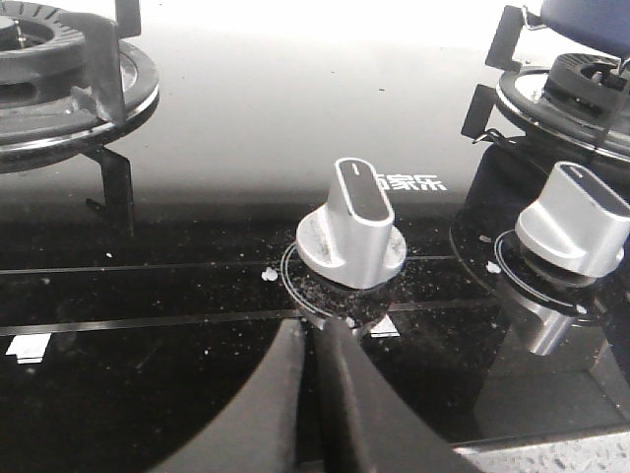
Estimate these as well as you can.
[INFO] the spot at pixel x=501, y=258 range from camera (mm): 217
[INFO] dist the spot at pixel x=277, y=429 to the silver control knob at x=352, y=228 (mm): 103
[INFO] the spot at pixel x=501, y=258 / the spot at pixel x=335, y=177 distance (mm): 88
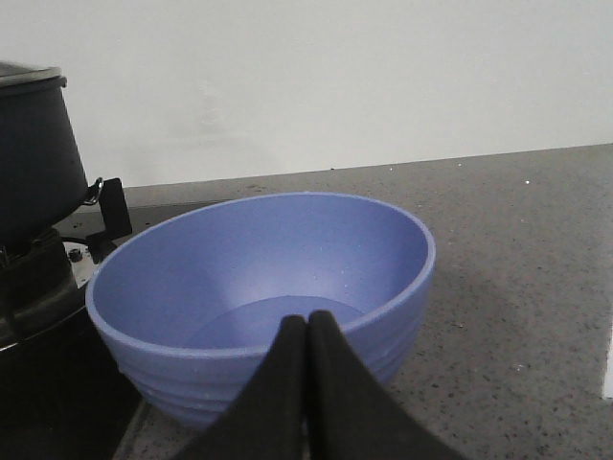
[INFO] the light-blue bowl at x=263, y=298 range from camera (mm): 281
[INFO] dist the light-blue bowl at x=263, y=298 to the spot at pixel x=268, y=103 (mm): 340
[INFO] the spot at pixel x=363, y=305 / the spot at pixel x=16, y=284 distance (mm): 218
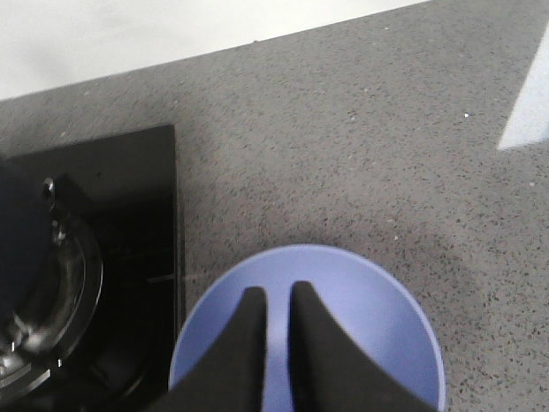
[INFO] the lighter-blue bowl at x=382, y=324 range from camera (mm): 281
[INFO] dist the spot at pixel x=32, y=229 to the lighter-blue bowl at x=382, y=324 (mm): 243
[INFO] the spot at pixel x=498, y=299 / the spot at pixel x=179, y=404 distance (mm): 309
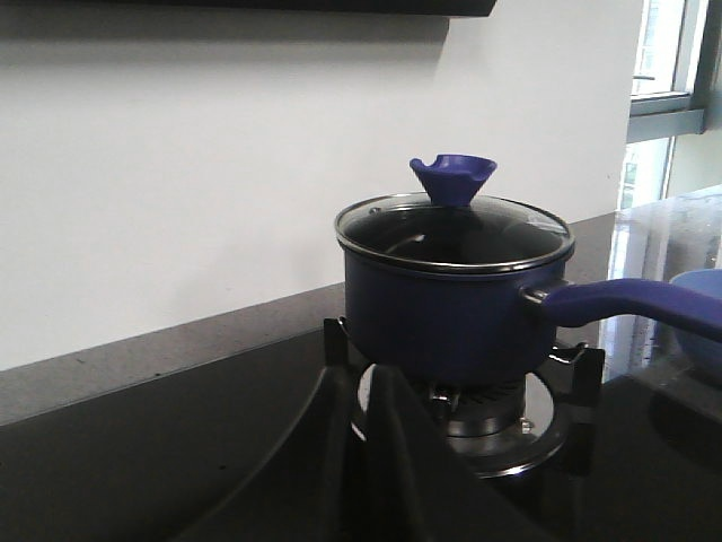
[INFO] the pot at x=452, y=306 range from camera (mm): 335
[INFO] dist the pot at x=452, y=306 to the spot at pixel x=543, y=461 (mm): 134
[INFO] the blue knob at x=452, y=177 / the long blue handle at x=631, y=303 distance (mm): 131
